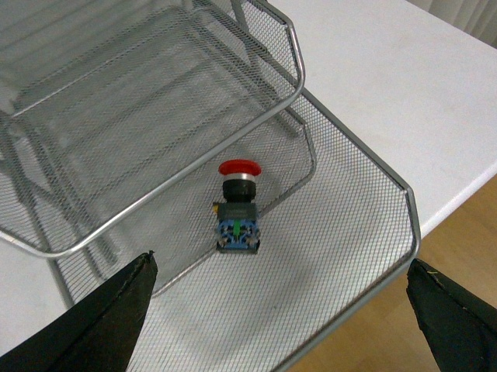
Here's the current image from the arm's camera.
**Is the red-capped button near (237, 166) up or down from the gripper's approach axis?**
Shift down.

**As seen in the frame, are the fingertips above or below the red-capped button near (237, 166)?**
The fingertips appear below the red-capped button near (237, 166) in the frame.

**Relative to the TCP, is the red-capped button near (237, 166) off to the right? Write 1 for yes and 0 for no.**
0

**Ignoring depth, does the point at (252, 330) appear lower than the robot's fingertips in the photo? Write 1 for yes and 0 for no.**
1.

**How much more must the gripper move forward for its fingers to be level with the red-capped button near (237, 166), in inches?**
7.1 in from the fingertips.

